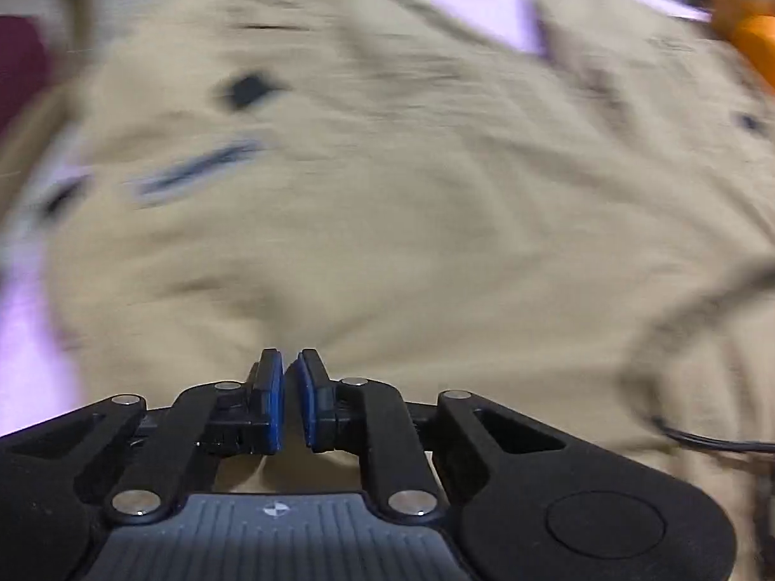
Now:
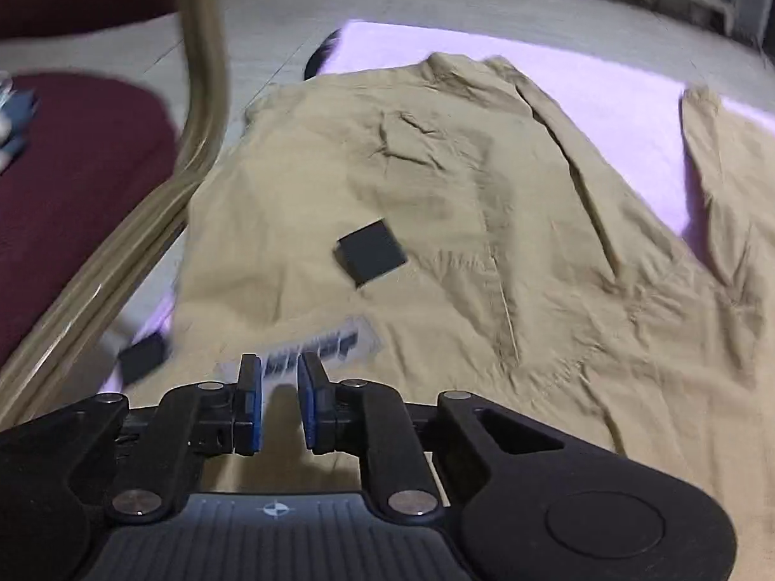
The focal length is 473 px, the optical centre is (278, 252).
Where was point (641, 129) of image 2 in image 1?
out of view
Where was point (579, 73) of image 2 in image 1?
out of view
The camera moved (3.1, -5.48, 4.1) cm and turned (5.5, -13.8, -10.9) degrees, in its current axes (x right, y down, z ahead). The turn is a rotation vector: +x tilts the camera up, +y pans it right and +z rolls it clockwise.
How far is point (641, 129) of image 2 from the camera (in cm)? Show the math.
Match in image 1: out of view, so can't triangulate
Estimated depth: about 23.6 cm
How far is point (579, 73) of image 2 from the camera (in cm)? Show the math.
Match in image 1: out of view, so can't triangulate
Estimated depth: about 28.9 cm
